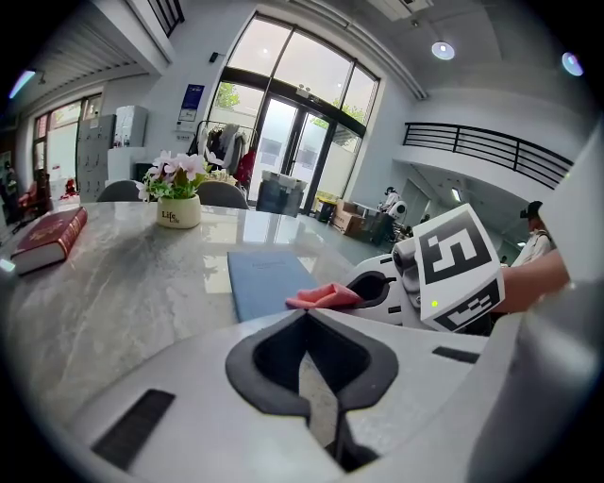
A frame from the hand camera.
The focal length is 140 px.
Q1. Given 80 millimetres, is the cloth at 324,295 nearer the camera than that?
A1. no

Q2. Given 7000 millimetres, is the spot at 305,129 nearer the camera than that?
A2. yes

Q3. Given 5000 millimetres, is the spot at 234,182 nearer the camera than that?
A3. yes

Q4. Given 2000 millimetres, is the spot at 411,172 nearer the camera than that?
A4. no

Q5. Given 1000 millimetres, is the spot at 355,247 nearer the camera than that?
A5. no

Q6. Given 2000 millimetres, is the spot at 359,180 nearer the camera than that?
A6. no

